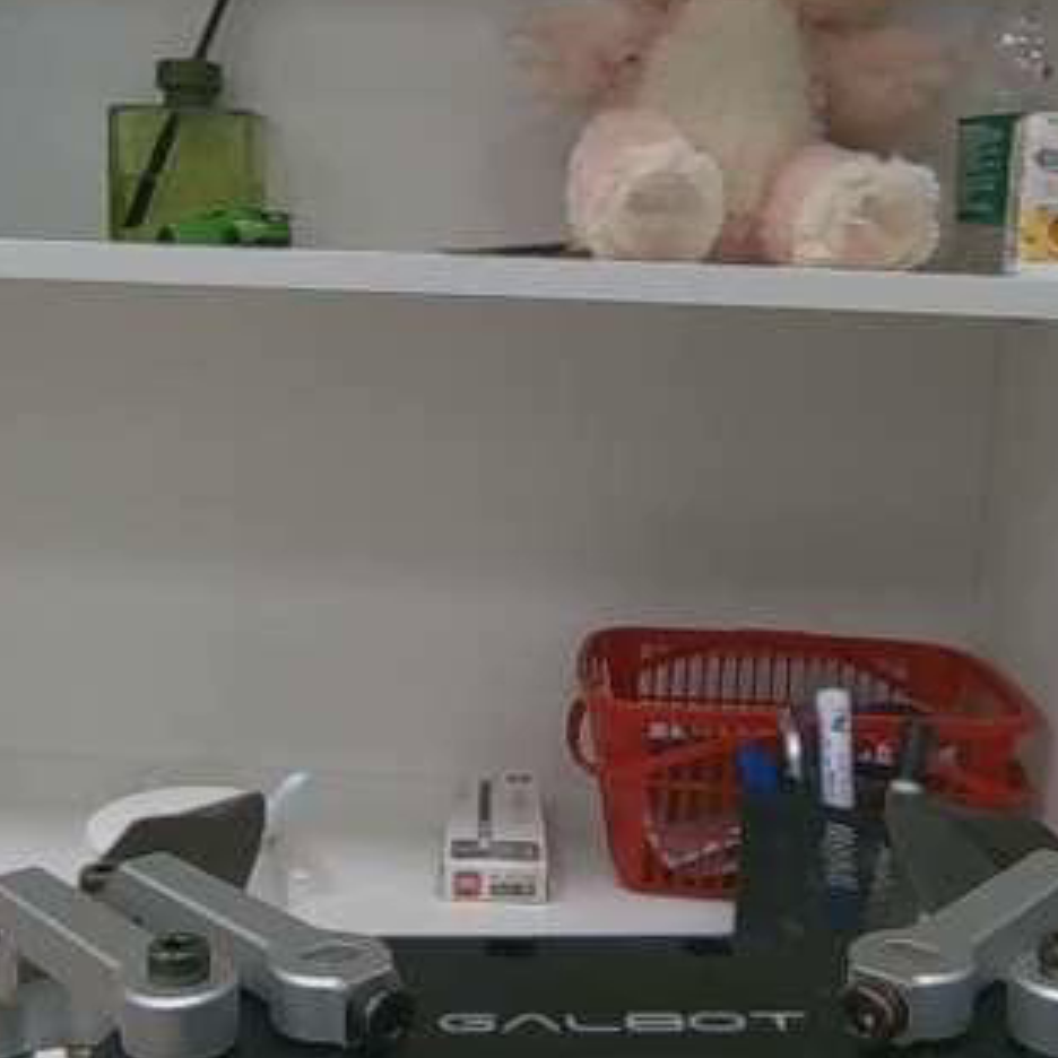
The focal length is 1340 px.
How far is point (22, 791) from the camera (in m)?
0.86
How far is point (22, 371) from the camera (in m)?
0.88
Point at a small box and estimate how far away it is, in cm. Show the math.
Location: (493, 835)
Opposite edges: (445, 839), (544, 839)
Size in the image = 544 - 445 = 99 px
Real size ≈ 5.6 cm
Distance from the camera = focal length × real size / size in the image = 1340 × 5.6 / 99 = 75.8 cm
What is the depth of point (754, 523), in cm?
86.9
